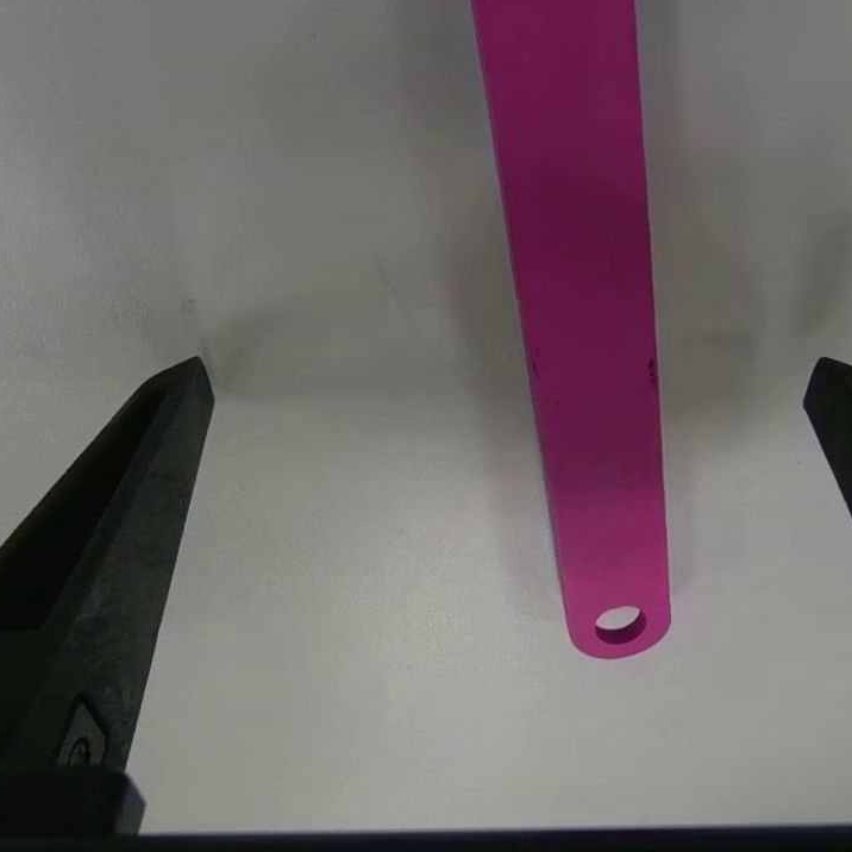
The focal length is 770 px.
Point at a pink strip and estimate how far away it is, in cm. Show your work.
Location: (589, 351)
Edge pixels: (522, 328), (654, 319)
Apparent span = sqrt((654 - 522)^2 + (328 - 319)^2) = 132 px
Real span ≈ 2.0 cm
Distance = focal length * real span / apparent span = 770 * 2.0 / 132 = 11.7 cm
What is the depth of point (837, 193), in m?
0.117
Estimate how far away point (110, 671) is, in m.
0.083
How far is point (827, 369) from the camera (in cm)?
11.5
